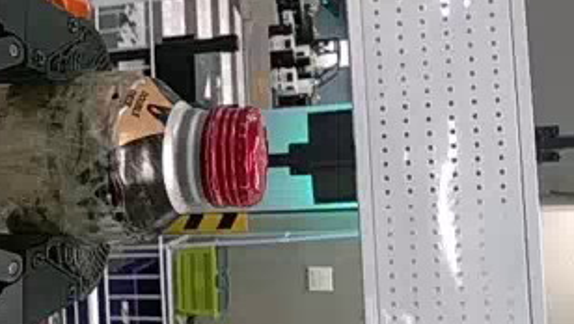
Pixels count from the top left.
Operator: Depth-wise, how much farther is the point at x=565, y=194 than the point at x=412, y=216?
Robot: That's about 1.85m.
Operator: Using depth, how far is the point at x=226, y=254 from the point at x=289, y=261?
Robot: It's about 0.34m.
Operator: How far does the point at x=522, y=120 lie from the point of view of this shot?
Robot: Depth: 0.46m.
